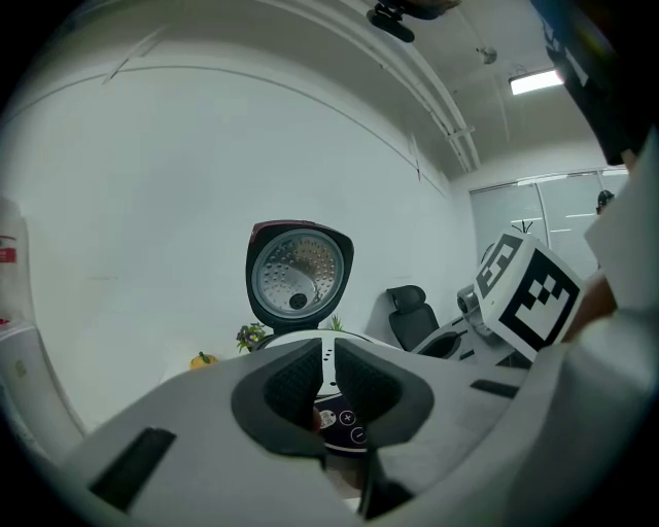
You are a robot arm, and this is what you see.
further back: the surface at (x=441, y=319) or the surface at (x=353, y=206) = the surface at (x=441, y=319)
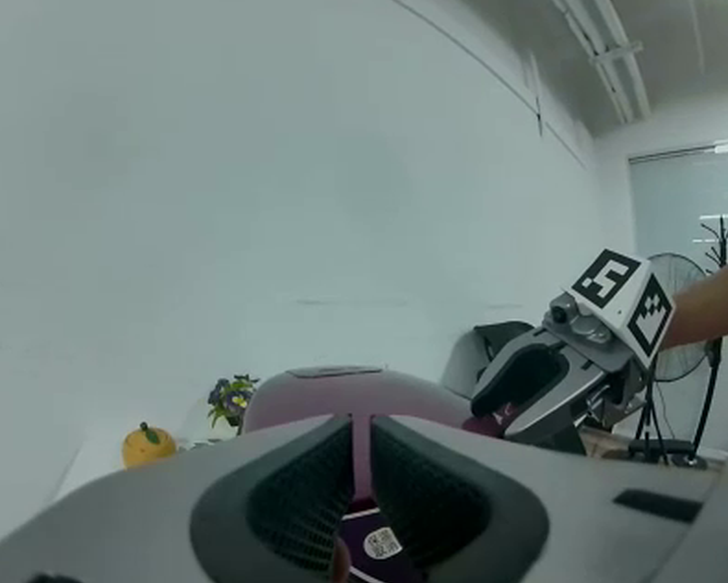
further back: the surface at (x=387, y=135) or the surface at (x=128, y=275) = the surface at (x=387, y=135)
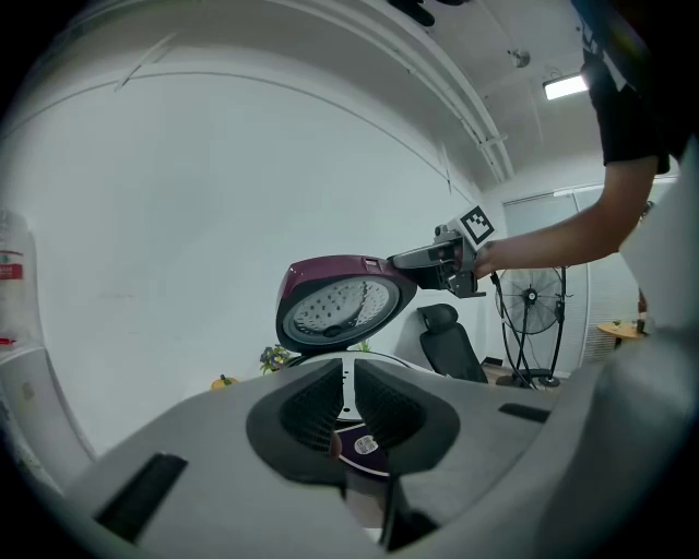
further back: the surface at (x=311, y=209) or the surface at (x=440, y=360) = the surface at (x=440, y=360)
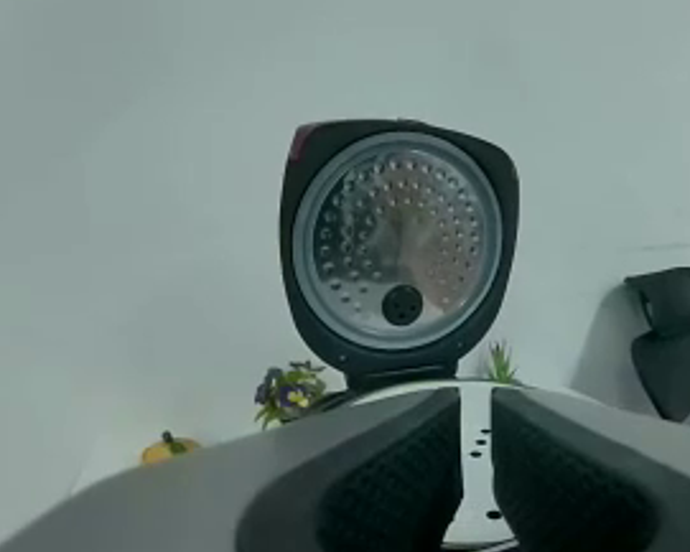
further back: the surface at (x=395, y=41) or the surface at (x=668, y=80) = the surface at (x=668, y=80)
